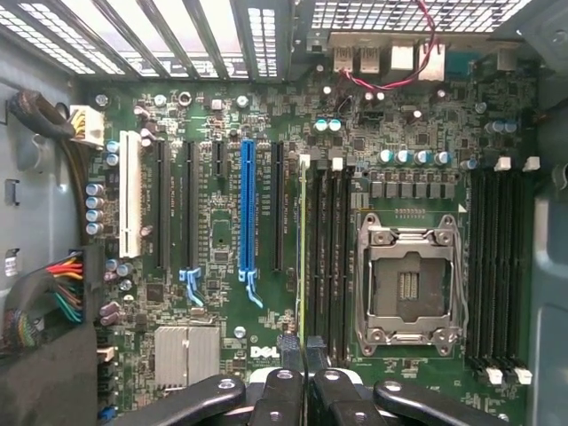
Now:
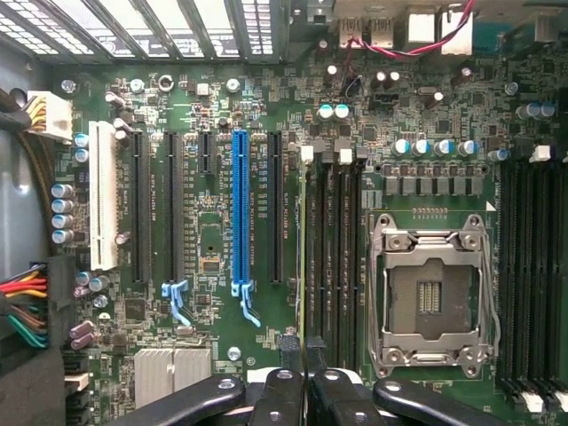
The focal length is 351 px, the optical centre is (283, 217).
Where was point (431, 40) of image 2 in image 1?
[410, 68]
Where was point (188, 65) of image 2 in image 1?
[204, 83]
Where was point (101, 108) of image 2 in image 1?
[129, 119]
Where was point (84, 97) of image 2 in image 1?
[114, 109]
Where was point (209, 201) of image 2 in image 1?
[220, 200]
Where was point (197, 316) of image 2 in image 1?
[208, 299]
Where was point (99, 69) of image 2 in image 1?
[128, 85]
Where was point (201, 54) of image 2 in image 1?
[216, 74]
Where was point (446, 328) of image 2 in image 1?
[422, 312]
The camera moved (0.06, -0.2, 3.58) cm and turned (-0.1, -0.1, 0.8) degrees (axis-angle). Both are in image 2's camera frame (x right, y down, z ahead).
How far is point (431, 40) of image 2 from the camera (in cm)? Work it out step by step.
In image 1: (410, 68)
Lens distortion: small
Corrected for the turn = (410, 68) rotated by (0.1, 0.1, -0.8) degrees = (409, 65)
Shift in y = 65 - 40 = 25 px
Pixels from centre = 65 - 217 = -152 px
Depth = (focal length × move down - pixels from centre × move ahead) / shift = (351 × (-0.2) - (-152) × 3.58) / 25 = (-70.2 - (-544.16)) / 25 = 473.96 / 25 = 19.0 cm
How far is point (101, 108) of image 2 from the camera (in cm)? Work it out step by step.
In image 1: (129, 119)
Lens distortion: small
Corrected for the turn = (129, 119) rotated by (0.1, 0.1, -0.8) degrees = (128, 121)
Shift in x = 128 - 101 = 27 px
Pixels from centre = 128 - 283 = -155 px
Depth = (focal length × move right - pixels from centre × move ahead) / shift = (351 × 0.06 - (-155) × 3.58) / 27 = (21.06 - (-554.9)) / 27 = 575.96 / 27 = 21.3 cm
